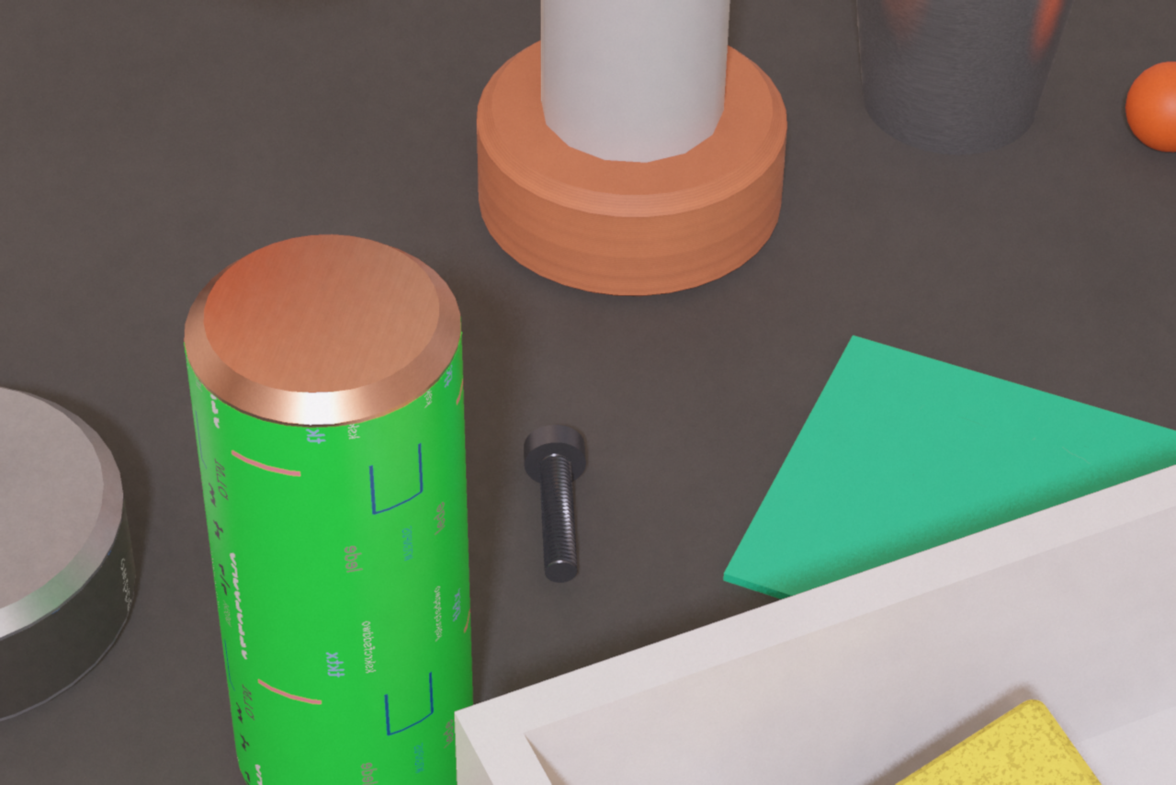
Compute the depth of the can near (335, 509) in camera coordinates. 520 mm
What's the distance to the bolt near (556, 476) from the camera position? 661 mm
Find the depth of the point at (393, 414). 509 mm
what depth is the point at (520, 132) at 718 mm
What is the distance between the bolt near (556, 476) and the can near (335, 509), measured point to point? 146 mm
